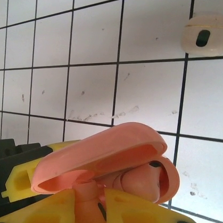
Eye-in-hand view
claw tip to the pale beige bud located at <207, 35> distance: 24.1 cm.
